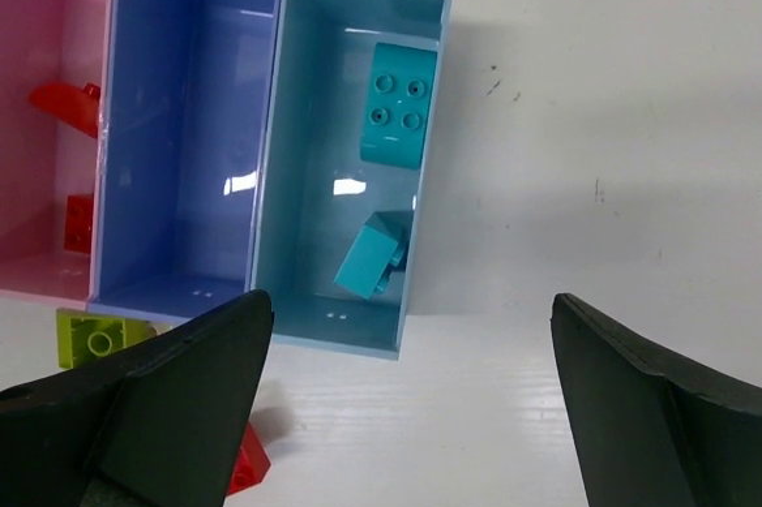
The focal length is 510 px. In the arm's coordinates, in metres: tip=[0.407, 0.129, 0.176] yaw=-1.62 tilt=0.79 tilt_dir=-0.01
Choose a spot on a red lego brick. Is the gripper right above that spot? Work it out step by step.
Red lego brick: at (80, 203)
Where the gripper would land: (429, 248)
Gap right in the picture ≈ -0.198 m
Gap up in the picture ≈ 0.025 m
Picture right, in the arm's axes = (cos(yaw), sin(yaw)) = (cos(-1.62), sin(-1.62)) = (-0.049, -0.999)
Picture up, in the arm's axes = (-sin(yaw), cos(yaw)) = (0.999, -0.049)
Move = gap right × picture right + gap up × picture up = -0.198 × (-0.049, -0.999) + 0.025 × (0.999, -0.049) = (0.035, 0.197) m
Target = tip + move = (0.407, 0.129) + (0.035, 0.197) = (0.442, 0.326) m
Length of the move = √(0.035² + 0.197²) = 0.200 m
Lined up (within 0.02 m)? 0.200 ≥ 0.02, so no
